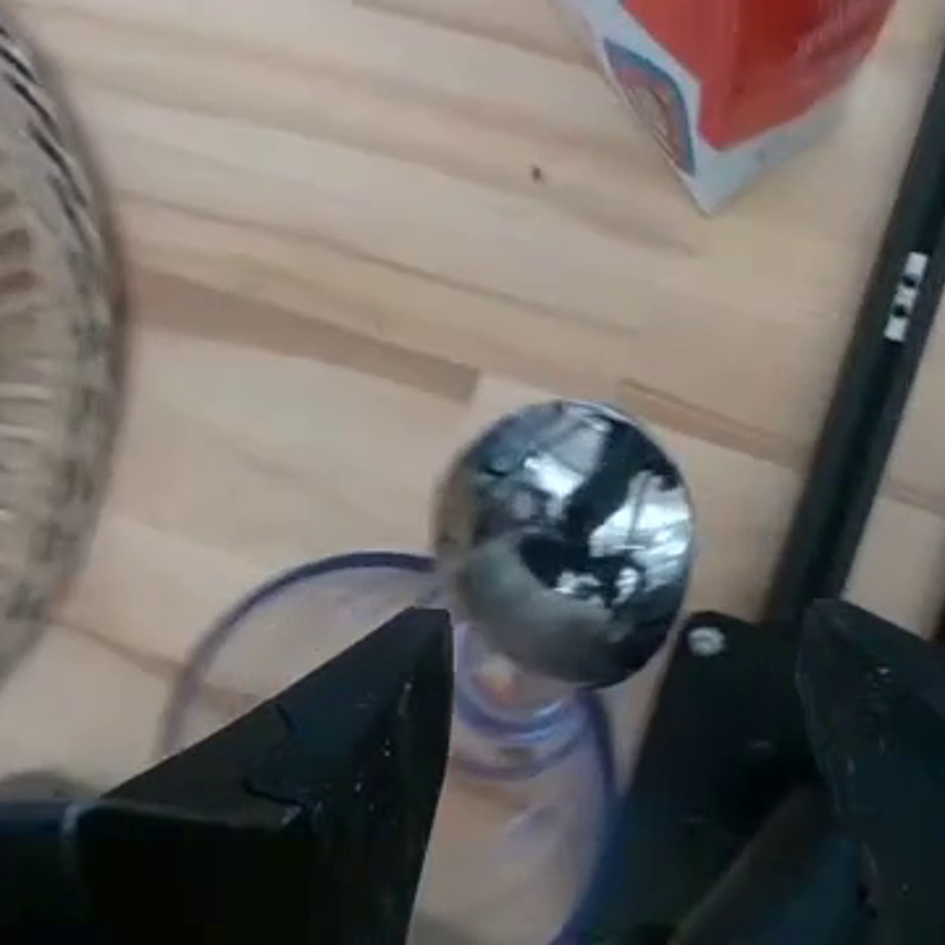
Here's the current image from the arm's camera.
Tell me whether the hand should shift up or down, as the wrist camera sees it, to point at the box at pixel [728, 69].
Answer: up
Determine if the end effector, advanced 70 mm along its pointing direction, would still be short of the box at pixel [728, 69].
Answer: yes
With respect to the gripper, is the box at pixel [728, 69] located on the left or on the right?
Answer: right
